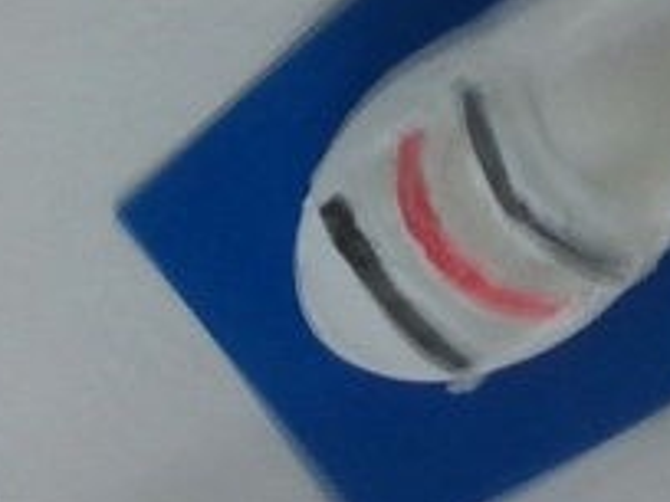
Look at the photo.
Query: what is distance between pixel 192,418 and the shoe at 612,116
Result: They're about 13.1 cm apart.
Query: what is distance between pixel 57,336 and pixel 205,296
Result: They're about 3.9 cm apart.
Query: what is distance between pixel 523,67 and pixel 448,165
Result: They're about 2.0 cm apart.
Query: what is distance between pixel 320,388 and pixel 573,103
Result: They're about 10.1 cm apart.
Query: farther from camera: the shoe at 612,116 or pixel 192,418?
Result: Pixel 192,418 is the more distant one.
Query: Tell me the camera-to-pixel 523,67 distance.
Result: Looks like 23.8 cm.
